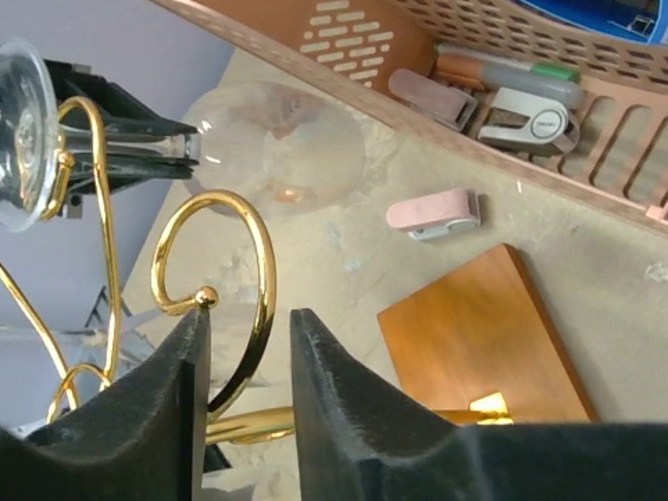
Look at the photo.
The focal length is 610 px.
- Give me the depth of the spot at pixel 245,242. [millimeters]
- I'd say 656 millimeters.
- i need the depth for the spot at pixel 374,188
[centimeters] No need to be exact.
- Close to 55 centimeters.
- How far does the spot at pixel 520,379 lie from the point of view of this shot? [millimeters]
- I'd estimate 423 millimeters.
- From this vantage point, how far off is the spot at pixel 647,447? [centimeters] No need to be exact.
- 4 centimeters.
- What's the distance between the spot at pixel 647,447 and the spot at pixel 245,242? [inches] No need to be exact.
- I'd say 25 inches.
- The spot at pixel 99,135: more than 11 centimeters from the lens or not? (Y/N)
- Y
